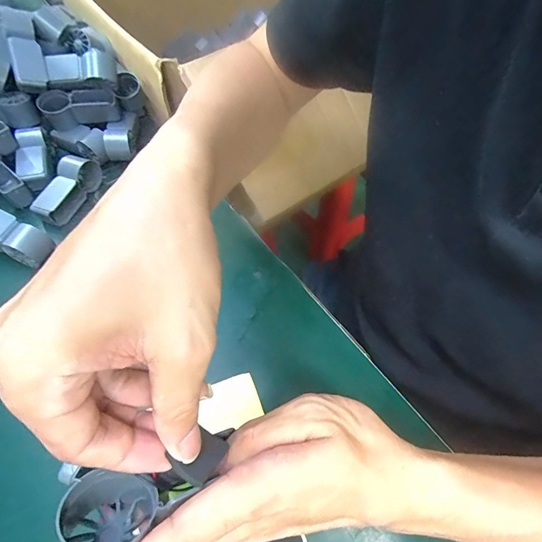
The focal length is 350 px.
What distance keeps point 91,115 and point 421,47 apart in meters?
0.441

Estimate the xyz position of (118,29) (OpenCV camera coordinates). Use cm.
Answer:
(-21.1, -33.6, 51.8)

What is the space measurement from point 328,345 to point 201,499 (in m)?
0.218

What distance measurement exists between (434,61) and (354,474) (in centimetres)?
25.1

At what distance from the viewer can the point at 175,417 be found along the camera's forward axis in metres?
0.156

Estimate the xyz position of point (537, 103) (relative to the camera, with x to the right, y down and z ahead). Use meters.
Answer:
(0.143, -0.089, 0.183)

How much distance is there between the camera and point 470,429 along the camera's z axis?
313 mm

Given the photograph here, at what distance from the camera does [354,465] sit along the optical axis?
0.170 metres

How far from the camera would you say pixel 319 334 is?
35.8cm

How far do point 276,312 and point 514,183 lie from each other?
0.782 ft

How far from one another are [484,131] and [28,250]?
1.401 feet

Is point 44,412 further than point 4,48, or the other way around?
point 4,48

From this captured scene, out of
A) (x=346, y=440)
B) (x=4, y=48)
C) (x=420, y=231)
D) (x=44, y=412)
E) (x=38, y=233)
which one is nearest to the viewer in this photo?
(x=44, y=412)

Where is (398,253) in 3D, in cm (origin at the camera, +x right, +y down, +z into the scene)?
(12.4, -1.6, 33.5)

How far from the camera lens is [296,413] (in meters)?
0.184

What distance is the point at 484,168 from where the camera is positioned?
22.4cm

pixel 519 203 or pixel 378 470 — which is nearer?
pixel 378 470

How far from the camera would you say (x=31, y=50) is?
1.547 feet

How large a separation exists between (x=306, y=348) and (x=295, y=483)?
0.636 feet

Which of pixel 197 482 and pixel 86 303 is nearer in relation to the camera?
pixel 86 303

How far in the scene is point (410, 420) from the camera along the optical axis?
0.993 feet

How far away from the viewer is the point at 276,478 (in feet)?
0.526

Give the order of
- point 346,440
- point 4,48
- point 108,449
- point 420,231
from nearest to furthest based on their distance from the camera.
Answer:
1. point 108,449
2. point 346,440
3. point 420,231
4. point 4,48
